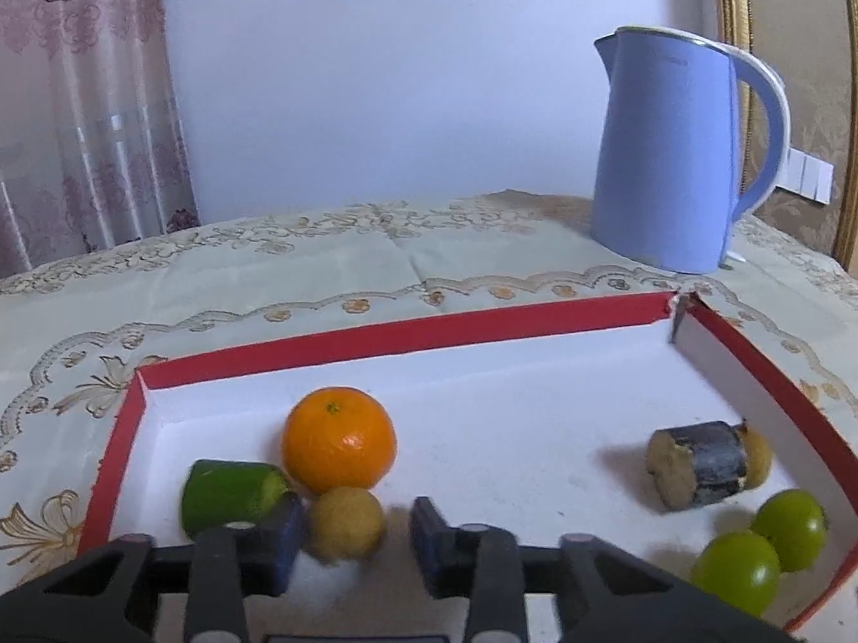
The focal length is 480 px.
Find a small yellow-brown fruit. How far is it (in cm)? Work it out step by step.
Position in the image: (346, 522)
Edges: (346, 487), (346, 559)
Size in the image = 559 - 487 = 72 px
True size: about 2.4 cm
Distance = focal length * true size / size in the image = 480 * 2.4 / 72 = 16.0 cm
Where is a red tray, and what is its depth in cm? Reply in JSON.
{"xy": [402, 336], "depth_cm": 23.1}
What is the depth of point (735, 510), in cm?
15.8
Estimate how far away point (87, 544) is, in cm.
13.6
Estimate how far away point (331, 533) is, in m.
0.148
